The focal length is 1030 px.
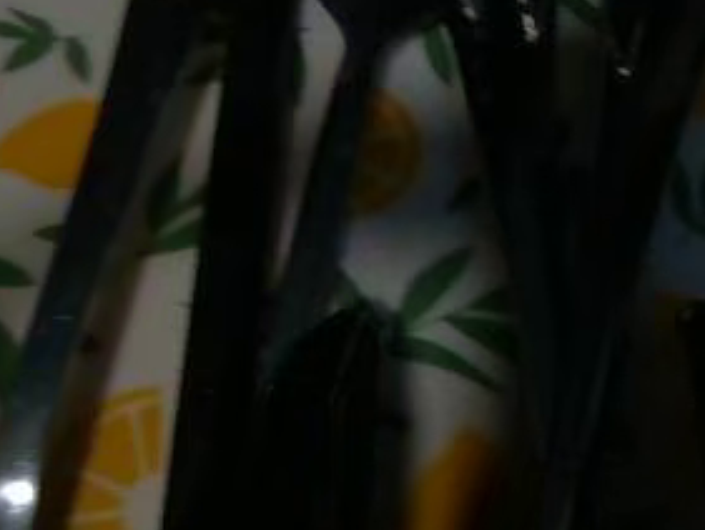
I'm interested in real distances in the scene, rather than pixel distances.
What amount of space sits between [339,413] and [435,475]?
0.075 ft

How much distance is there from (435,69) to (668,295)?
1.59 inches

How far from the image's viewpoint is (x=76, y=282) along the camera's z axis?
0.120 metres

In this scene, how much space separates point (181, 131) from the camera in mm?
122

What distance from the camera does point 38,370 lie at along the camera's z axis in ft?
0.394

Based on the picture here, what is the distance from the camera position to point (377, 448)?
113mm

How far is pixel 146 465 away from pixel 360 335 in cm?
3.1

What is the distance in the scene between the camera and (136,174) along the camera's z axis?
11.9 centimetres

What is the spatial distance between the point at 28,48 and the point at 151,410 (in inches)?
1.97

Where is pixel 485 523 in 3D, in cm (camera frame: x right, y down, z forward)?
(1.4, 2.8, 11.0)

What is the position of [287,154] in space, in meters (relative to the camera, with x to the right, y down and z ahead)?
(-0.007, -0.013, 0.122)

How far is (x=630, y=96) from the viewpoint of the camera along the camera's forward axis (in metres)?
0.112

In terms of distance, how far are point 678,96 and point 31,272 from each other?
0.257 ft

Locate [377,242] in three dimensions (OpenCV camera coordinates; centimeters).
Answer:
(0.3, -0.3, 12.1)

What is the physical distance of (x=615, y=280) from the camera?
0.348 feet

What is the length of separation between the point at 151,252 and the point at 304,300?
0.018 meters

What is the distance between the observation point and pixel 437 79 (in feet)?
0.412

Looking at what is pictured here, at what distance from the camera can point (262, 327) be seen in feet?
0.370
